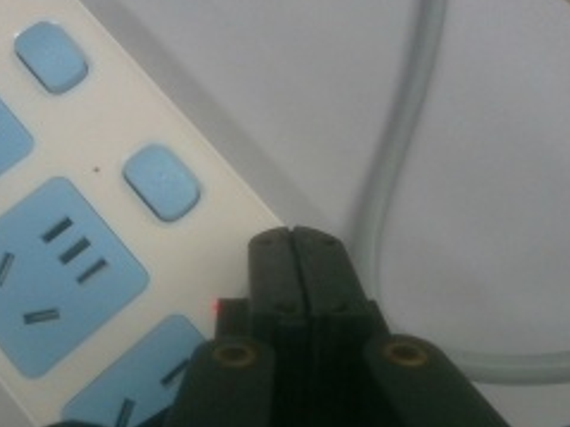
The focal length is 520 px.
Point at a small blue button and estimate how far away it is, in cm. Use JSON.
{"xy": [46, 51], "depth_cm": 12.7}
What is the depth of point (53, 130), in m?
0.124
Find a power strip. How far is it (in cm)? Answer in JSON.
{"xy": [58, 203], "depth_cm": 12.0}
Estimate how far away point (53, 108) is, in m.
0.125
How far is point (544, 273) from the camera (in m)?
0.159
